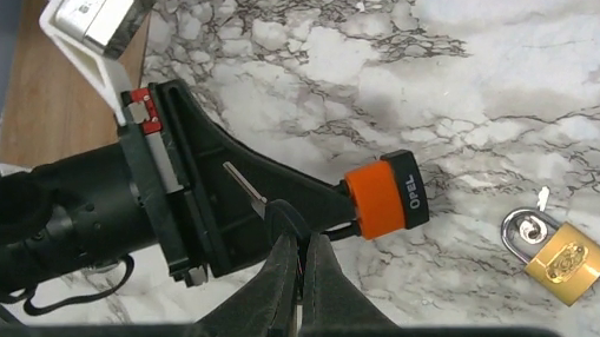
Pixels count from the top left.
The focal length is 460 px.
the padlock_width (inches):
1.4
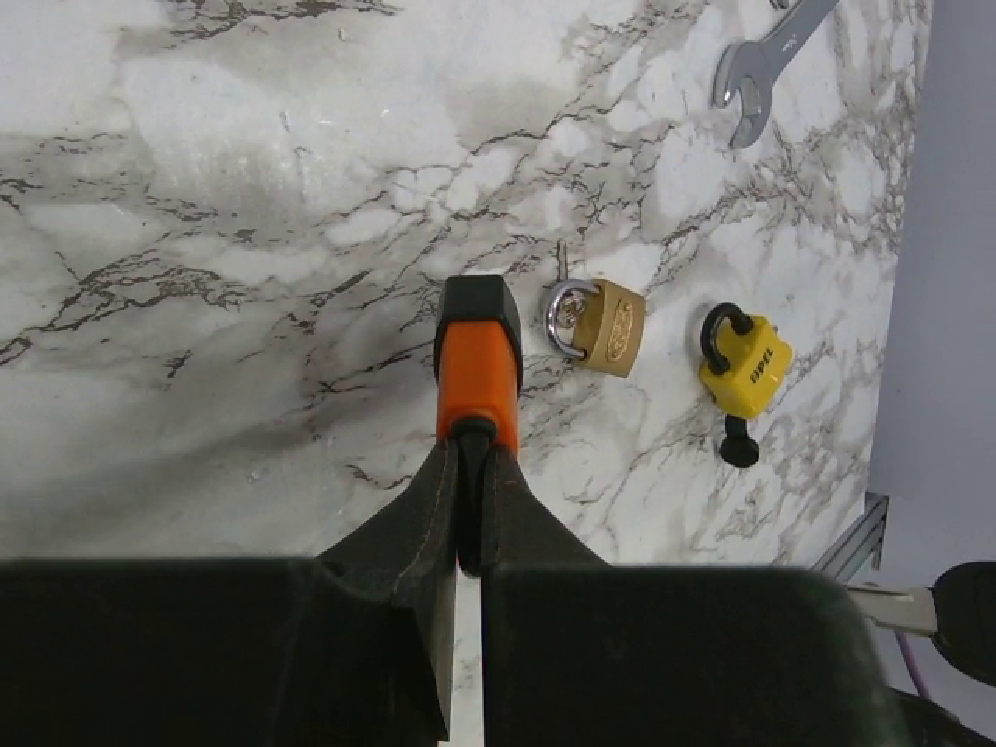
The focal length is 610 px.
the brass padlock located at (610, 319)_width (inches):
1.4
